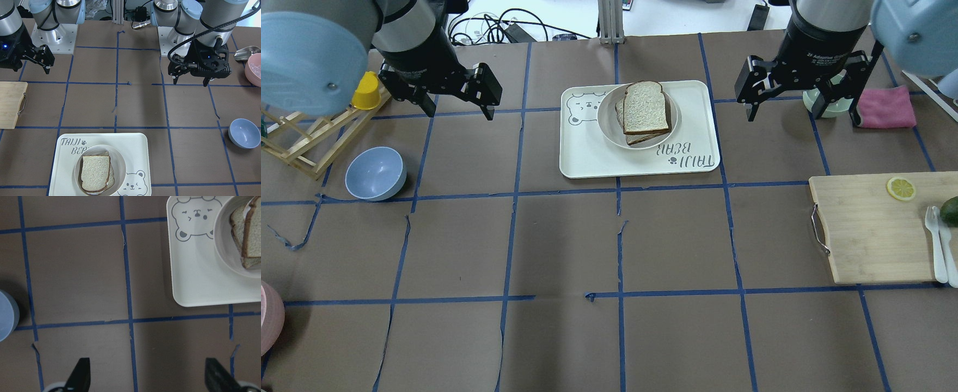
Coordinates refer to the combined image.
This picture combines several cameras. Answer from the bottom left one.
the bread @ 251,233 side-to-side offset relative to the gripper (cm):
right: 22.0
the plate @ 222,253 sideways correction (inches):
right: 7.7
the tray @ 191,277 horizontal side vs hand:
right
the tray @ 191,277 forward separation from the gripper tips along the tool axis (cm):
30.5
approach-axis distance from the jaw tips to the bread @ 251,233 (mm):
228
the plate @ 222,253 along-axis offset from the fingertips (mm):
298
